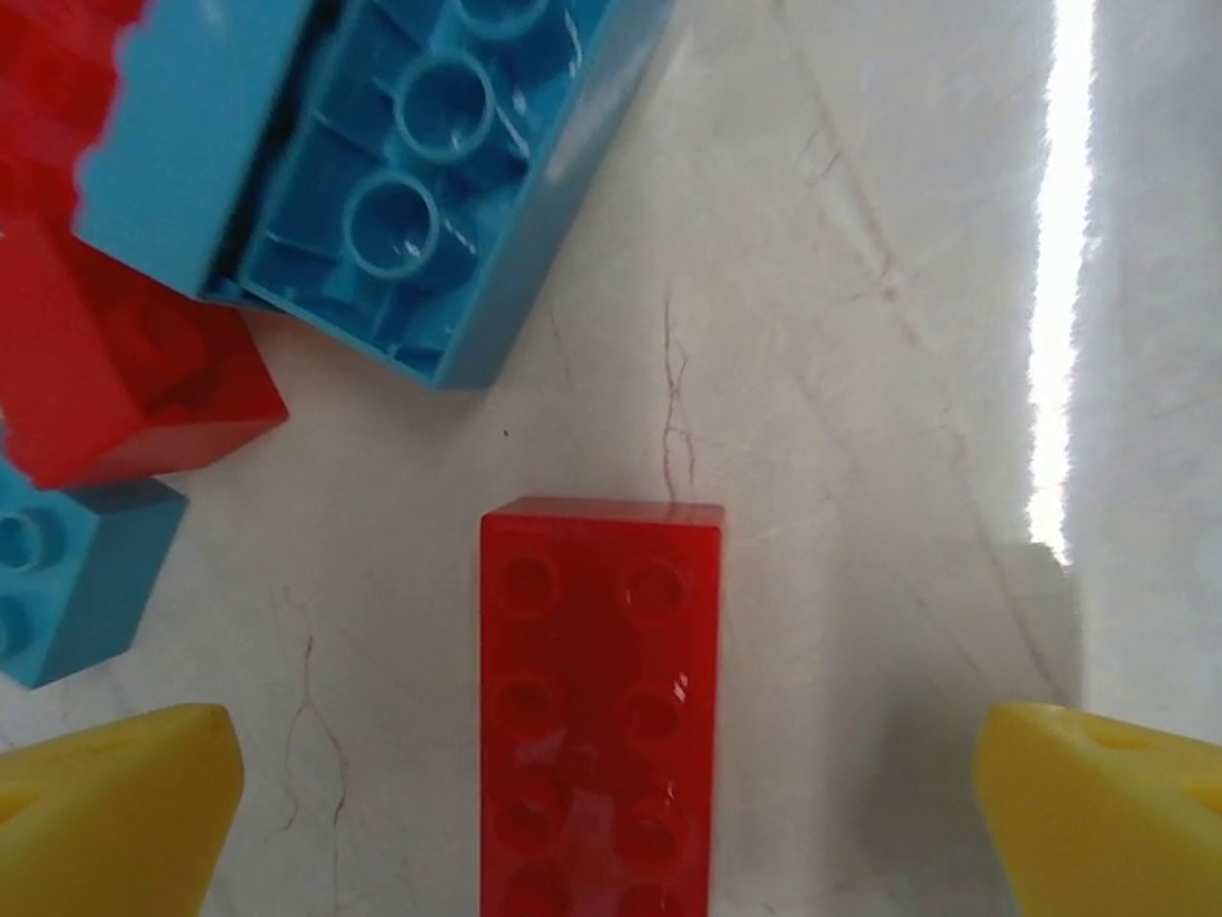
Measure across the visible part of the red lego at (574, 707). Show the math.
Actual size ≈ 3.1 cm
Opposite edges: (482, 707), (715, 707)
Size in the image = 715 − 482 = 233 px
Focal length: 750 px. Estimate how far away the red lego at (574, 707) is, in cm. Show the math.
Depth = focal length × actual size / size in the image = 750 × 3.1 / 233 = 10.0 cm
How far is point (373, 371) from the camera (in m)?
0.120
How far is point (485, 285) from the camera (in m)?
0.092
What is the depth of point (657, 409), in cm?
11.2
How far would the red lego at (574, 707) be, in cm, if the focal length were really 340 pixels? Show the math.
Depth = focal length × actual size / size in the image = 340 × 3.1 / 233 = 4.5 cm
